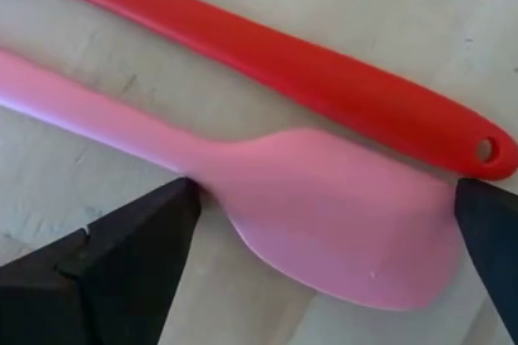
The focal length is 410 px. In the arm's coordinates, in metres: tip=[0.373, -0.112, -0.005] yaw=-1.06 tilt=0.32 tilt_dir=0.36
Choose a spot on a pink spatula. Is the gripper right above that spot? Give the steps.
Pink spatula: at (338, 213)
Where the gripper would land: (327, 194)
Offset right in the image ≈ 0.000 m
Offset up in the image ≈ 0.000 m
Image right, in the arm's axes = (cos(yaw), sin(yaw)) = (cos(-1.06), sin(-1.06)) = (0.489, -0.872)
Image up, in the arm's axes = (-sin(yaw), cos(yaw)) = (0.872, 0.489)
Move = offset right × image right + offset up × image up = 0.000 × (0.489, -0.872) + 0.000 × (0.872, 0.489) = (0.000, 0.000) m
Target = tip + move = (0.373, -0.112) + (0.000, 0.000) = (0.373, -0.112) m
Distance to move = √(0.000² + 0.000²) = 0.000 m
Lined up (within 0.02 m)? 0.000 < 0.02, so yes
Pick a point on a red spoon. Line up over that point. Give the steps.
Red spoon: at (260, 57)
Where the gripper would land: (327, 194)
Offset right in the image ≈ -0.017 m
Offset up in the image ≈ 0.035 m
Image right, in the arm's axes = (cos(yaw), sin(yaw)) = (cos(-1.06), sin(-1.06)) = (0.489, -0.872)
Image up, in the arm's axes = (-sin(yaw), cos(yaw)) = (0.872, 0.489)
Move = offset right × image right + offset up × image up = -0.017 × (0.489, -0.872) + 0.035 × (0.872, 0.489) = (0.022, 0.032) m
Target = tip + move = (0.373, -0.112) + (0.022, 0.032) = (0.395, -0.080) m
Distance to move = √(0.022² + 0.032²) = 0.039 m
Lined up already (within 0.02 m)? 0.039 ≥ 0.02, so no
